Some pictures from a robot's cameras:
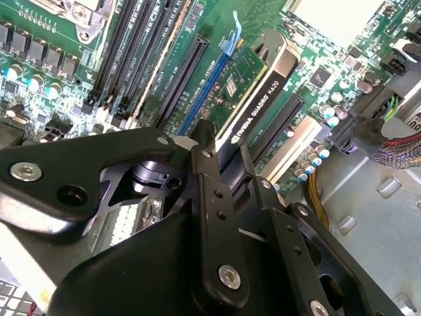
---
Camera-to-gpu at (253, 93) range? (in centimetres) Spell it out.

Twelve centimetres

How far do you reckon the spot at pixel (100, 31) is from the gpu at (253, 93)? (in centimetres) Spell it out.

Eleven centimetres

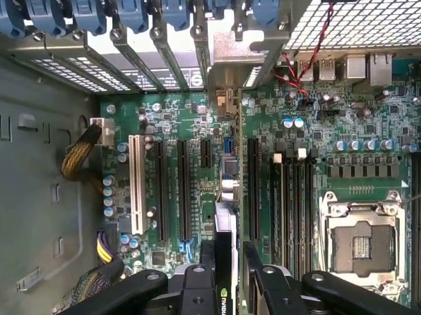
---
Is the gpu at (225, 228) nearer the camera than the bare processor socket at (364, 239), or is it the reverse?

The gpu

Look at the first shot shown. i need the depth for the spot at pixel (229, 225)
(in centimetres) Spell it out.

Eight centimetres

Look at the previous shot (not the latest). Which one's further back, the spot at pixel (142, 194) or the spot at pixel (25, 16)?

The spot at pixel (25, 16)

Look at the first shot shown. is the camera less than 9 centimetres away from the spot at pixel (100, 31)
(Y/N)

N

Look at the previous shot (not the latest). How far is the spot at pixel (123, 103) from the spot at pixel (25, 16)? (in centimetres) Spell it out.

Eight centimetres

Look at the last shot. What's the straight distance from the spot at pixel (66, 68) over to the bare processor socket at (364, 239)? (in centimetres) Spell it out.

Twenty-seven centimetres

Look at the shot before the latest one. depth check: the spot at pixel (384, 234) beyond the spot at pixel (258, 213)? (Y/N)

Y

